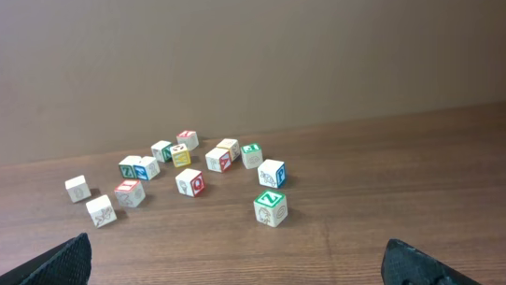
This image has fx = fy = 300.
Prompt: Give me the width of the pale cube seen at (102, 212), please. In centimetres, please.
Response: 2.9

Prompt: More than 2 cm wide: is that true of the plain engraved cube seen at (270, 202)?
Response: yes

Prompt: Please report the distance between the lens and the pale cube seen at (102, 212). In centimetres, please.
Response: 42.5

Prompt: Judging from the image, how far is the pale cube seen at (102, 212) from the plain engraved cube seen at (270, 202)? In centimetres, please.
Response: 23.8

